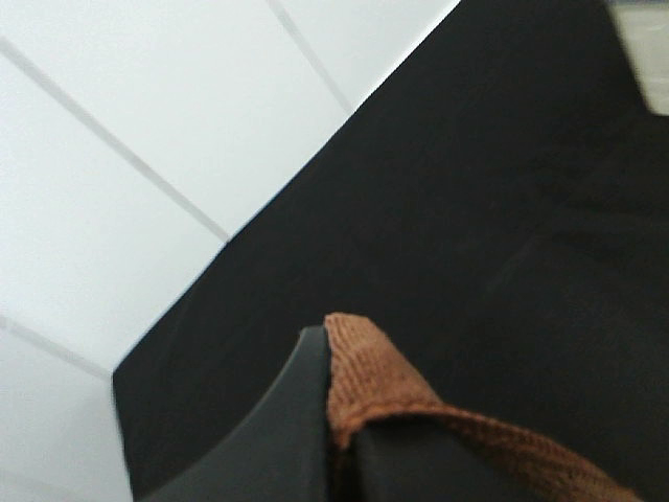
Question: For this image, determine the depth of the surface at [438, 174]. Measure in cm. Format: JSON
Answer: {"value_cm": 87.8}

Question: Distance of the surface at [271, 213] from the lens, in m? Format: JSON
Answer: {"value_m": 1.136}

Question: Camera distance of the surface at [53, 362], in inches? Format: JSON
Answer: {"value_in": 40.4}

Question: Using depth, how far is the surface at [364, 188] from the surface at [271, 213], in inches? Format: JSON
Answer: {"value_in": 9.9}

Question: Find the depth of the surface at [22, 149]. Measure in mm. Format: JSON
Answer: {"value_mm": 889}

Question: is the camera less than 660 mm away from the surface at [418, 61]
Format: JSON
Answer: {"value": false}

